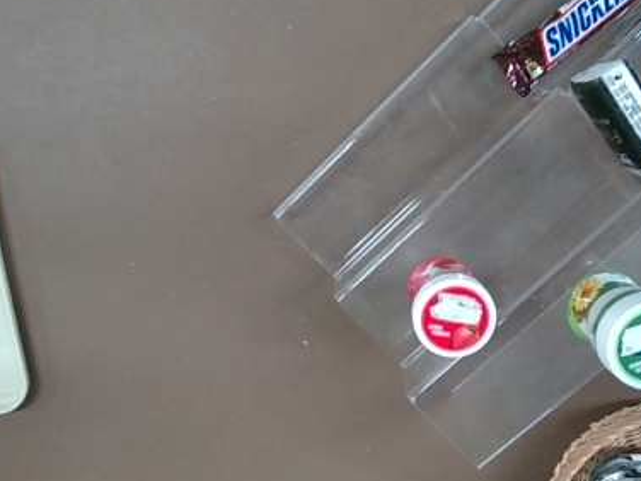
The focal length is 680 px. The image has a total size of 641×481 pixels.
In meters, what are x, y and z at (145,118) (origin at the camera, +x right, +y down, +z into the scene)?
(-0.147, -0.102, 0.591)

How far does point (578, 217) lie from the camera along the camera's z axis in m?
0.58

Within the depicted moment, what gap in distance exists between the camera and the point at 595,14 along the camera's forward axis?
18.61 inches

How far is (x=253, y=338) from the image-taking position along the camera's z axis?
0.62m

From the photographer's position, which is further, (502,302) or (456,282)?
(502,302)

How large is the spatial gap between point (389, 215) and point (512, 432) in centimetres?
21.6

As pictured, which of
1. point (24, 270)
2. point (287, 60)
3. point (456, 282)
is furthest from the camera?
point (24, 270)

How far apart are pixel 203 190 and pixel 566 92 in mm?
315

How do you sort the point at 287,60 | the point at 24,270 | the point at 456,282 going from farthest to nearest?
the point at 24,270, the point at 287,60, the point at 456,282

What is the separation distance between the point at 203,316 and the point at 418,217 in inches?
8.44

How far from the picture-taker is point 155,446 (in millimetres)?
648

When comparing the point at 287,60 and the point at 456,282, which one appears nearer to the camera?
the point at 456,282

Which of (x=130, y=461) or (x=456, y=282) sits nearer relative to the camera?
(x=456, y=282)

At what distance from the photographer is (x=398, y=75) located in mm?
571

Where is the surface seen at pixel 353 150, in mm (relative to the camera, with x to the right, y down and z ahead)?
(28, -75, 581)

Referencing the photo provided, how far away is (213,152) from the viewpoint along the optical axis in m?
0.59

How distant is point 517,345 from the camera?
58.0cm

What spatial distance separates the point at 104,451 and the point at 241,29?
1.348 ft

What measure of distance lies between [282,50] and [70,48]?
175mm

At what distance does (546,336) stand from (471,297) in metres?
0.22

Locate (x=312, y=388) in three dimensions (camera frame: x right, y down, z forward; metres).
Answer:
(-0.007, 0.138, 0.626)

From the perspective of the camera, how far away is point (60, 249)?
61.9cm

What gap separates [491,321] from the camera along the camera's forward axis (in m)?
0.39
